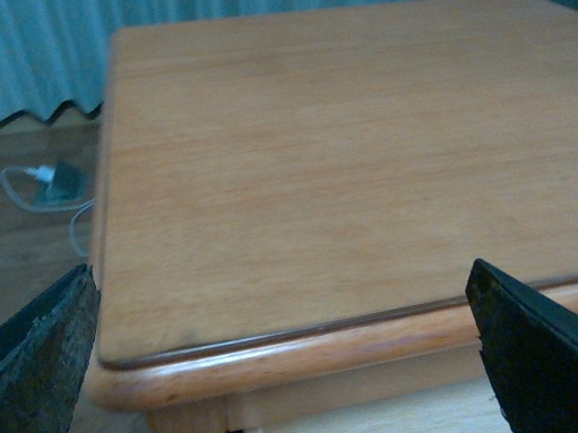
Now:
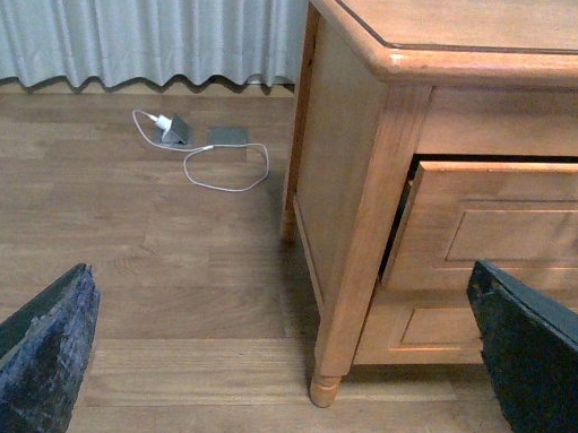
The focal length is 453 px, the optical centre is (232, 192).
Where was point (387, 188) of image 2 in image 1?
out of view
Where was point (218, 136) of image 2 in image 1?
hidden
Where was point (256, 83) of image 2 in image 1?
hidden
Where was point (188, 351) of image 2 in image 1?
out of view
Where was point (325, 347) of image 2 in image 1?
out of view
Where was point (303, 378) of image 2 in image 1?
out of view
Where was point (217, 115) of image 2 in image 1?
hidden
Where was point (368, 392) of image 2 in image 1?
out of view
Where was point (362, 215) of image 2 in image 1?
out of view
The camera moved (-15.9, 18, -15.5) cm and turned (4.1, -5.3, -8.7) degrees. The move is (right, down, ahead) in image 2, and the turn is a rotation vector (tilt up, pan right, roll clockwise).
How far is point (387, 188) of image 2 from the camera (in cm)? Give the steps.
In image 1: out of view, so can't triangulate
Estimated depth ≈ 40.4 cm
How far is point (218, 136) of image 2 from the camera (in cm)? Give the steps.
In image 1: hidden, so can't triangulate
Estimated depth ≈ 135.9 cm
